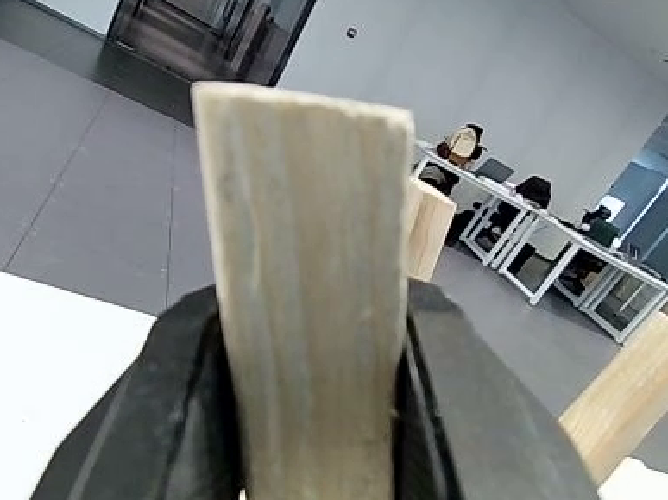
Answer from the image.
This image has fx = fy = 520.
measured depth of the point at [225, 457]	7 cm
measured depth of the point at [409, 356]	7 cm
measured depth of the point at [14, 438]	29 cm
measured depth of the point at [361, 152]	6 cm
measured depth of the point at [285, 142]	6 cm
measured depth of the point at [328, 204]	6 cm
